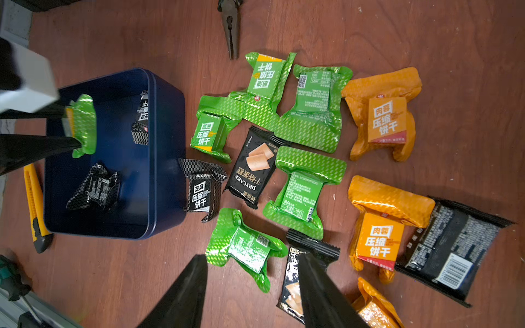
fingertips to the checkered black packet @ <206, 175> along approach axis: 5.1 inches.
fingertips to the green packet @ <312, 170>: 4.8 inches.
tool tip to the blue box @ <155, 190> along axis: 4.1 inches.
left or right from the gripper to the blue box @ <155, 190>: Left.
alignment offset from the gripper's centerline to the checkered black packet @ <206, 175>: Left 2.4 inches; down 1.0 inches.
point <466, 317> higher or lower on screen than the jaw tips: Lower.
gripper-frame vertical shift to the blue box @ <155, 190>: Down 1.1 inches.
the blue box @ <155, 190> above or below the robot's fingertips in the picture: Above.
